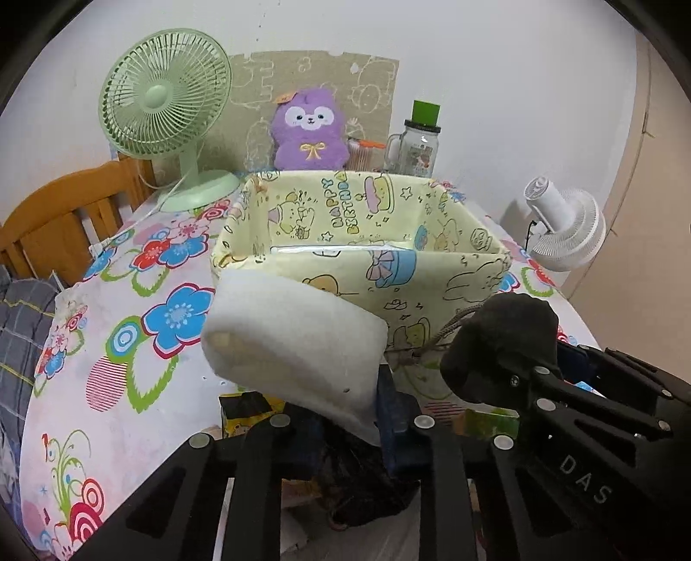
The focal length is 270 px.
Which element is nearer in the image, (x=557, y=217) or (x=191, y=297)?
(x=191, y=297)

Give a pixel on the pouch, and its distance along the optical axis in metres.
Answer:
(501, 341), 0.102 metres

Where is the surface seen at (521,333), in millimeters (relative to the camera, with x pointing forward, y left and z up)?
(102, -79, -14)

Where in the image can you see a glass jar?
[417, 147]

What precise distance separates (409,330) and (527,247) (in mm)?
679

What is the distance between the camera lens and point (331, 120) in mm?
408

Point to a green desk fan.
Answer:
(166, 112)

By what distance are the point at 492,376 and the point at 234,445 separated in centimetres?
10.6

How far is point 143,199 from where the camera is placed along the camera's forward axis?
440 millimetres

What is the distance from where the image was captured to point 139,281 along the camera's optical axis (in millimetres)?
246

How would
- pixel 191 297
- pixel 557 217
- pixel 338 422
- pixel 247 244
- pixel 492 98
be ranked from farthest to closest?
pixel 557 217, pixel 492 98, pixel 191 297, pixel 247 244, pixel 338 422

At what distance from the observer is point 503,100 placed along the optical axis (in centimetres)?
45.8

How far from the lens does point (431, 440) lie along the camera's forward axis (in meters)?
0.068

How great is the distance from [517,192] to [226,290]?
902mm

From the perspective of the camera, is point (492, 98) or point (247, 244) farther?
point (492, 98)

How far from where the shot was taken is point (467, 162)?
59.1 cm

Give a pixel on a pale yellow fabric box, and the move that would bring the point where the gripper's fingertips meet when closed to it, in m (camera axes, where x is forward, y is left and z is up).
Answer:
(363, 255), offset (0.006, -0.008, 0.059)

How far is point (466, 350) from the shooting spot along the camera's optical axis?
0.117 metres

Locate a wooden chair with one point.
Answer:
[65, 216]

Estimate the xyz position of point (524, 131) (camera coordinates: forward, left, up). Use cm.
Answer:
(52.4, -50.9, 49.4)

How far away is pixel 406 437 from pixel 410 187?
25.3cm

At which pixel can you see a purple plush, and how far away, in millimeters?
[311,130], 396 millimeters

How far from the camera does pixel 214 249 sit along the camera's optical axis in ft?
0.436
